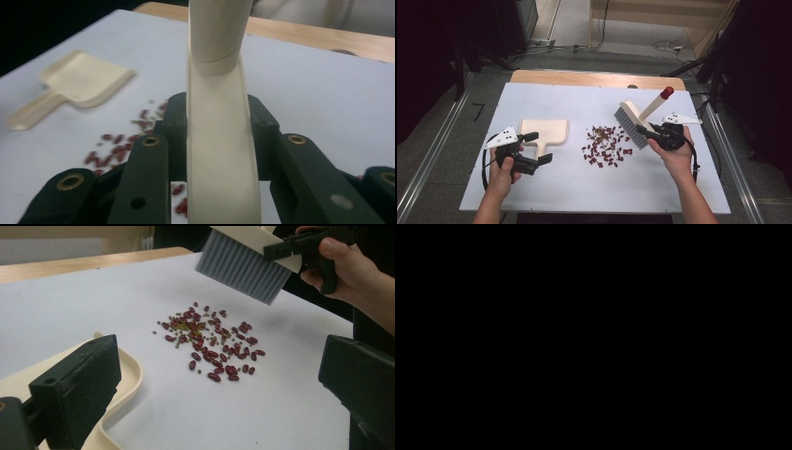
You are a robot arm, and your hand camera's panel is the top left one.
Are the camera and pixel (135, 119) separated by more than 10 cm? Yes.
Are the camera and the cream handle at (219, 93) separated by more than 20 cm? No.
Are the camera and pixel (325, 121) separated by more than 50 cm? No.
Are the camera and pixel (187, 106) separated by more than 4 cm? Yes.
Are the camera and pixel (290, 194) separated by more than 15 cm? No.
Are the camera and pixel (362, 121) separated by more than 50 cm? No.
